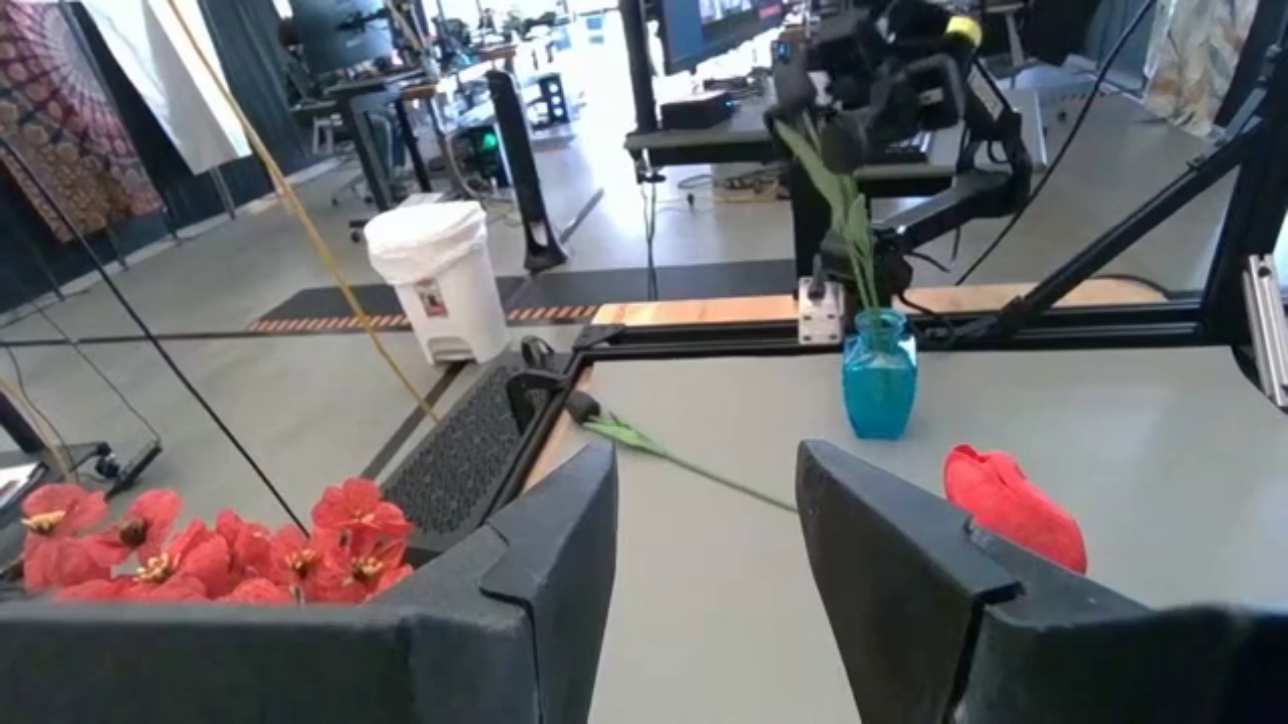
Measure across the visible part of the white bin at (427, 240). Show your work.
Real size: about 61.9 cm
Opposite edges: (421, 205), (450, 360)
Size in the image = sqrt((450 - 421)^2 + (360 - 205)^2) = 158 px
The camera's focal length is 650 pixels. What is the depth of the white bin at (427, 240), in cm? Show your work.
Distance = focal length * real size / size in the image = 650 * 61.9 / 158 = 254.7 cm
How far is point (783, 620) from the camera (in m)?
0.496
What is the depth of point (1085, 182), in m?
3.195
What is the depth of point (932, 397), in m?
0.690
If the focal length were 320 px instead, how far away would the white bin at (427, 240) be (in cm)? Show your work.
Distance = focal length * real size / size in the image = 320 * 61.9 / 158 = 125.4 cm
